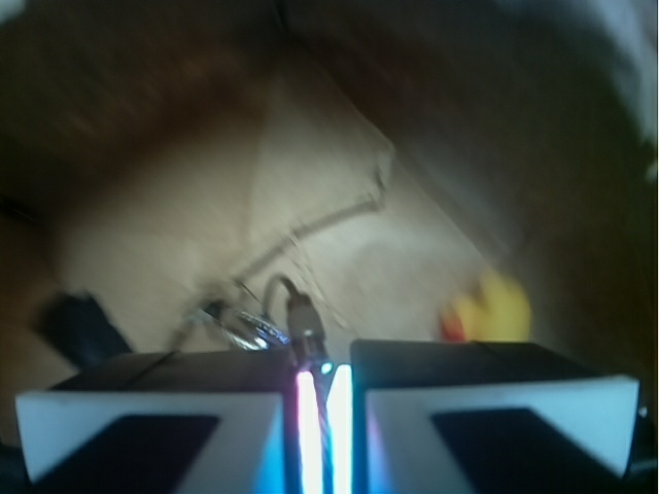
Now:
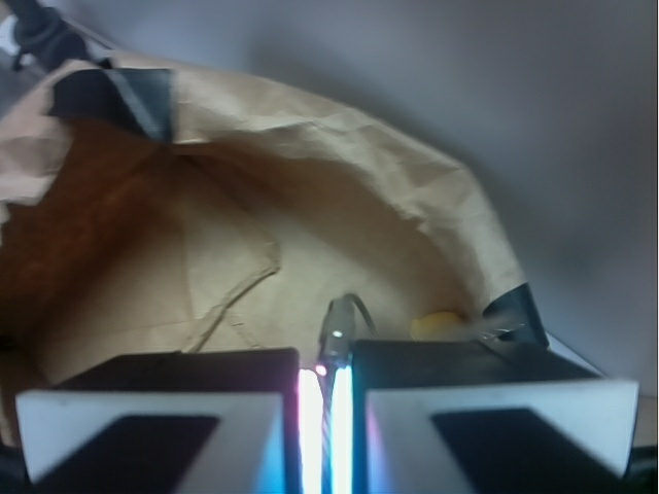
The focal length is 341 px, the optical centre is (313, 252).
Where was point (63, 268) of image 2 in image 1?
[109, 137]
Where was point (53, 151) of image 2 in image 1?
out of view
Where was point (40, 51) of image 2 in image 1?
out of view
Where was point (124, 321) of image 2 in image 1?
[164, 223]
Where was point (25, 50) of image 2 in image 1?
out of view
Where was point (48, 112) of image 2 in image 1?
out of view
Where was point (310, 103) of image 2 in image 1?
out of view
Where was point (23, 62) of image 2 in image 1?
out of view
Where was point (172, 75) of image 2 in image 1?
out of view
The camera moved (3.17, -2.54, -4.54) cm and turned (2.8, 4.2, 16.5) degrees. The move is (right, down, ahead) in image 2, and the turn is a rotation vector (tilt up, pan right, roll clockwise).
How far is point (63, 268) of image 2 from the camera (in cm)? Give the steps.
Same point in image 1: (109, 137)
Lens distortion: too large to triangulate
Depth by eye ≈ 19.7 cm
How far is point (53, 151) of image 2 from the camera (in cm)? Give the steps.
Same point in image 1: out of view, so can't triangulate
Depth by eye ≈ 10.4 cm
